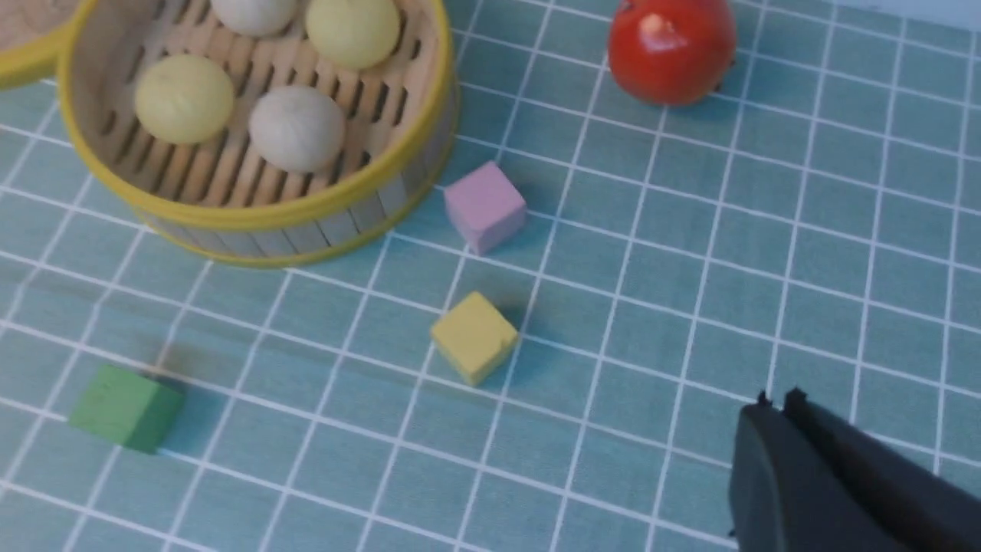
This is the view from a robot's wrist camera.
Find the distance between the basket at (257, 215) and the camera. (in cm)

36.7 centimeters

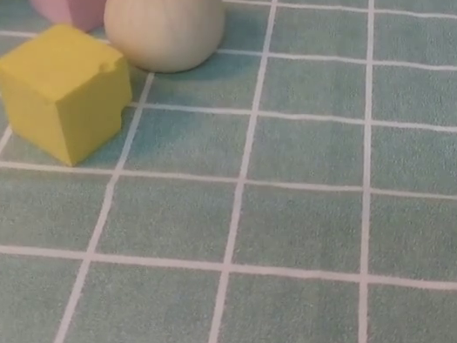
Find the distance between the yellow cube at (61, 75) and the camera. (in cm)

29.6 centimeters

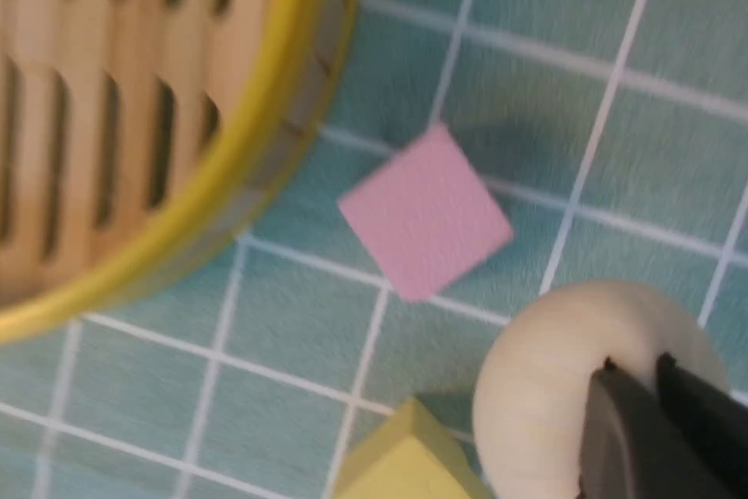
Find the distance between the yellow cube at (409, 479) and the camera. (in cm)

19.6 centimeters

